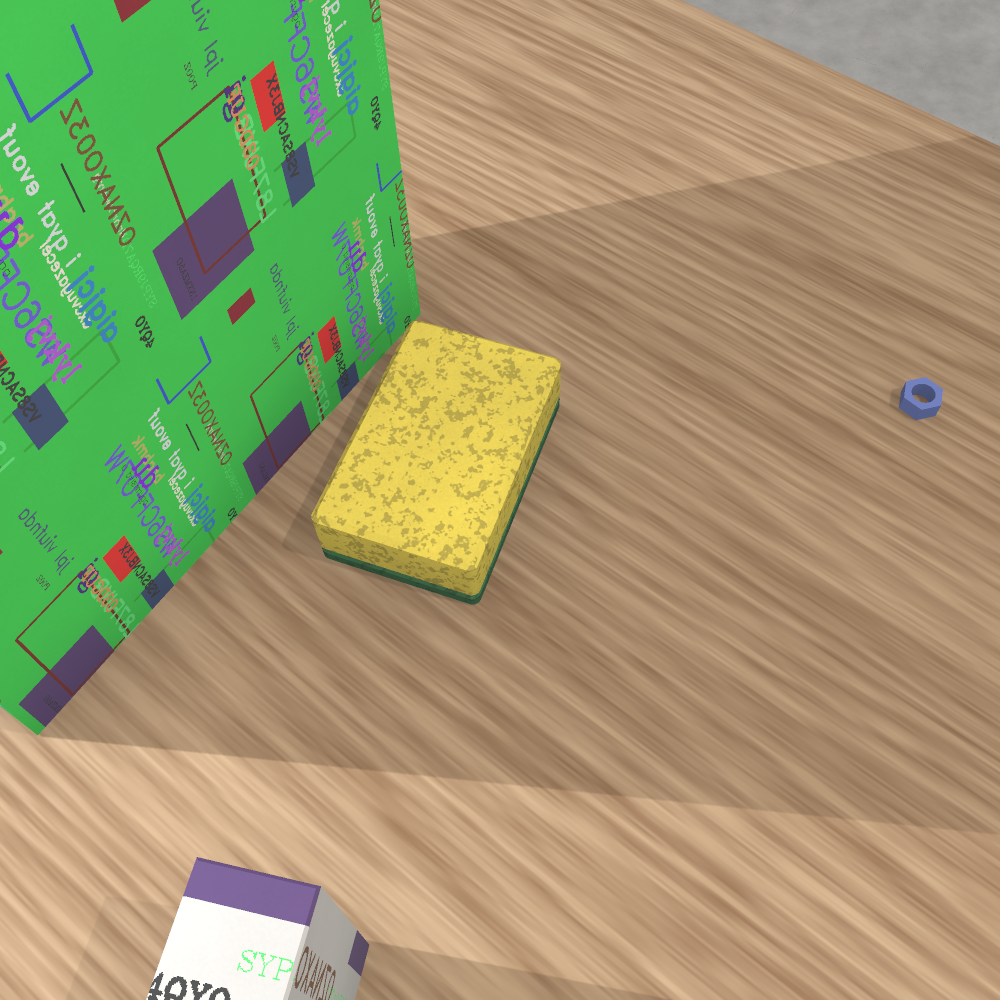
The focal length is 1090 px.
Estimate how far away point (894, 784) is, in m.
0.32
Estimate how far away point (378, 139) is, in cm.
33.6
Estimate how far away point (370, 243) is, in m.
0.36
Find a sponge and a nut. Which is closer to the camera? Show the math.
Sponge: pixel (440, 461), depth ≈ 35.2 cm
Nut: pixel (924, 391), depth ≈ 39.1 cm
Comparison: 35.2 < 39.1
Closer: sponge
